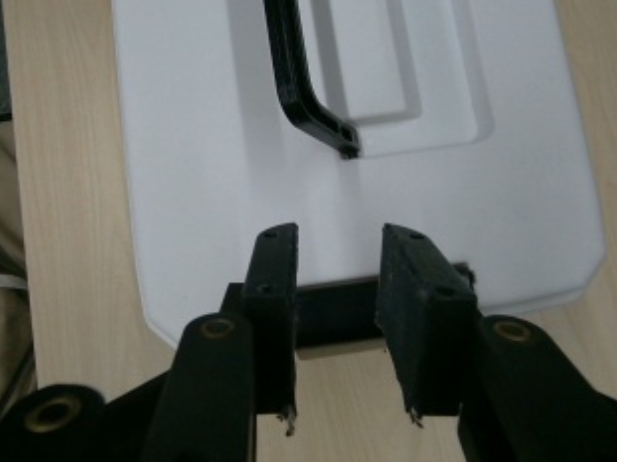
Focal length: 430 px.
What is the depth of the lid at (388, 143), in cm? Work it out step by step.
Real span ≈ 17.8 cm
Opposite edges: (128, 168), (580, 125)
Apparent span = sqrt((580 - 128)^2 + (168 - 125)^2) = 454 px
Distance = focal length * real span / apparent span = 430 * 17.8 / 454 = 16.9 cm
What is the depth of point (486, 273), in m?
0.163
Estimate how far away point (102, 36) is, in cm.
33.3
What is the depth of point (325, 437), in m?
0.293
